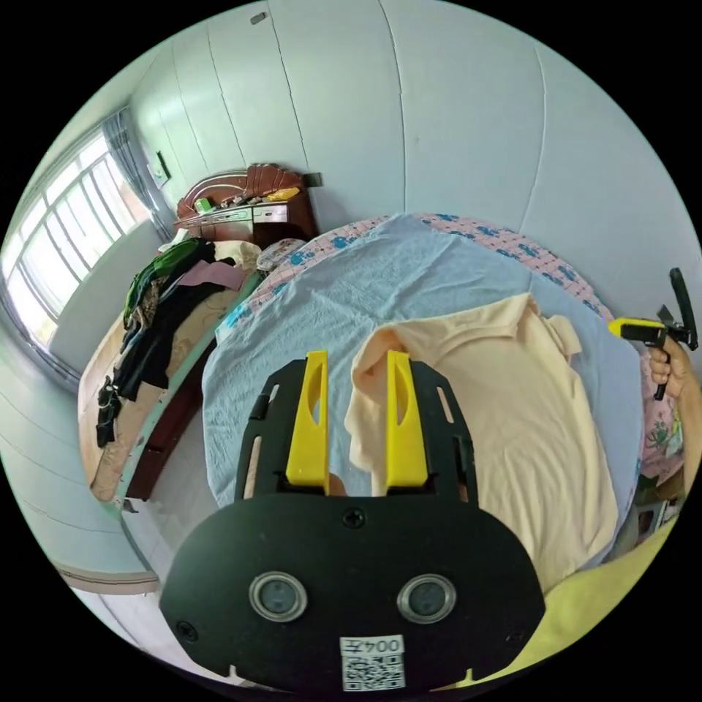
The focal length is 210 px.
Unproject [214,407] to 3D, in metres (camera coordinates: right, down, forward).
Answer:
(-0.383, 0.139, 0.484)

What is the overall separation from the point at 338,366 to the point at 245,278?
1.47m

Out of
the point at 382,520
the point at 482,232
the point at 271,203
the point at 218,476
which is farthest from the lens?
the point at 271,203

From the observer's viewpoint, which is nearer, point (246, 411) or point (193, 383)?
point (246, 411)

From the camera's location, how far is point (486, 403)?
0.41 metres

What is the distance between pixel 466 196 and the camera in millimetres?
835

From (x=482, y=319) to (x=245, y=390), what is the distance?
0.69m

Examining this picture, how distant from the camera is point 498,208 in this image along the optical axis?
2.563 feet

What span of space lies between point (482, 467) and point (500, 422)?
0.367 feet

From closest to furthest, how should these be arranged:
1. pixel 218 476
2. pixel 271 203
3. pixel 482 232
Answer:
pixel 218 476 → pixel 482 232 → pixel 271 203

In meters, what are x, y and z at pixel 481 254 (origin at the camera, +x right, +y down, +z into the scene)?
(0.544, -0.438, 0.713)

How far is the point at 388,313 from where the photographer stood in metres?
0.58

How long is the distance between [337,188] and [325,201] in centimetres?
16.6

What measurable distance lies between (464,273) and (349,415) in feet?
2.10

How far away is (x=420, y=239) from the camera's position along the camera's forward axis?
78.1cm

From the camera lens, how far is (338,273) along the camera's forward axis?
0.69 m

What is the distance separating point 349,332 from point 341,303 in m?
0.12

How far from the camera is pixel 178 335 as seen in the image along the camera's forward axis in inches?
47.65

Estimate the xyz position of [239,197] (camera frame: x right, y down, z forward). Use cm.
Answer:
(-109.1, -152.4, 143.9)

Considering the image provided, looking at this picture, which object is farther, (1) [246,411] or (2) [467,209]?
(2) [467,209]

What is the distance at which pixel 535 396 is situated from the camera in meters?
0.39

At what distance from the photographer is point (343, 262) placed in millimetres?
720

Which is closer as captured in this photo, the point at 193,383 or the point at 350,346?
the point at 350,346
